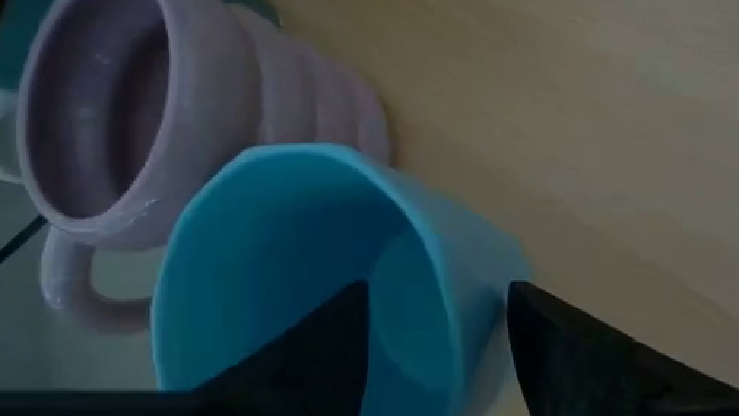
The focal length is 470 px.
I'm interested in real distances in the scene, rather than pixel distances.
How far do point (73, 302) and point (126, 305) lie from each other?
2.2 centimetres

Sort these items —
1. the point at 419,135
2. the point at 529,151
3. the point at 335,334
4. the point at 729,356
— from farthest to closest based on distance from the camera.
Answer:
the point at 419,135 → the point at 529,151 → the point at 729,356 → the point at 335,334

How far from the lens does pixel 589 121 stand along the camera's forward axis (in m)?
0.153

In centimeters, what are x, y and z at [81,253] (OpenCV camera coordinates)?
(-9.2, 1.5, 15.7)

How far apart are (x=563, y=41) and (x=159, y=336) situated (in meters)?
0.156

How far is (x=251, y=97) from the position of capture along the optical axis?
133 millimetres

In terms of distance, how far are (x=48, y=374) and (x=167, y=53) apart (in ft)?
8.573

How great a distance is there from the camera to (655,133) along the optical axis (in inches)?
5.57

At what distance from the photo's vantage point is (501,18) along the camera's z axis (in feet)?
0.575

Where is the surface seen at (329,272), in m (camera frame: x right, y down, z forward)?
(-0.013, 0.021, 0.153)

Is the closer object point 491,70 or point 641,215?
point 641,215

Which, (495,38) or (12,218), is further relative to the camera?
(12,218)

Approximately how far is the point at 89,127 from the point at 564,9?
166mm

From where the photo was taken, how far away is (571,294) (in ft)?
0.485

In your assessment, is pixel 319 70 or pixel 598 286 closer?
pixel 598 286

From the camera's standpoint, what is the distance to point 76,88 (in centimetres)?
16.1

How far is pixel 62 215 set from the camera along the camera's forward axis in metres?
0.139

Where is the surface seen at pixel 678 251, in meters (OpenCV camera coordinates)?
(0.092, 0.013, 0.133)

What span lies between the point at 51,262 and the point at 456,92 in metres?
0.150

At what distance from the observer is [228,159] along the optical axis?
5.13 inches

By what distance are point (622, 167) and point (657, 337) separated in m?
0.053

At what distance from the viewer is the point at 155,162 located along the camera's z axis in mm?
119

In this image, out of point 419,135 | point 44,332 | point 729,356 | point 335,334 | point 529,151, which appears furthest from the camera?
point 44,332
